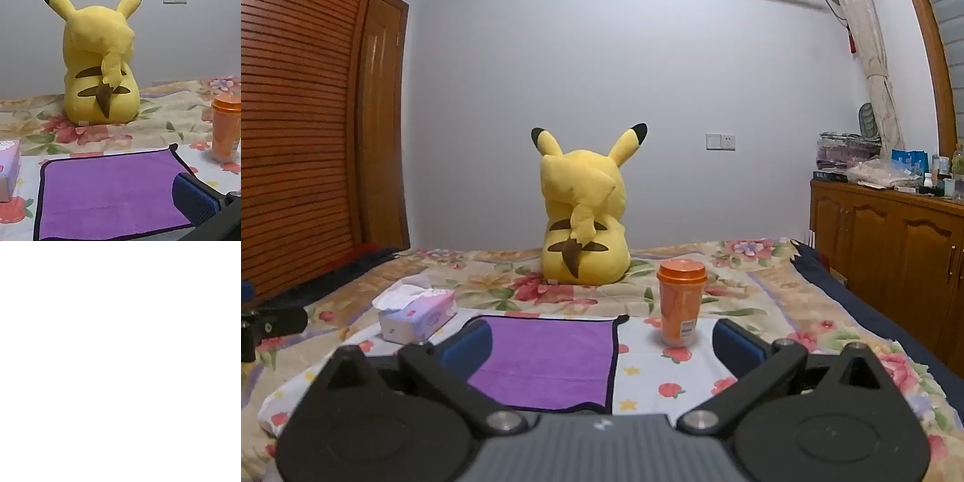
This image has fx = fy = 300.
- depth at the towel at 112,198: 503 millimetres.
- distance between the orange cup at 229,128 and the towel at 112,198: 283 millimetres.
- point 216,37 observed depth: 1990 millimetres.
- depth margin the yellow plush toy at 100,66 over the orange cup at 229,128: 269 millimetres.
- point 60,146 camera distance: 748 millimetres.
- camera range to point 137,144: 772 millimetres.
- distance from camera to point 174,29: 1917 millimetres.
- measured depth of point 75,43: 827 millimetres.
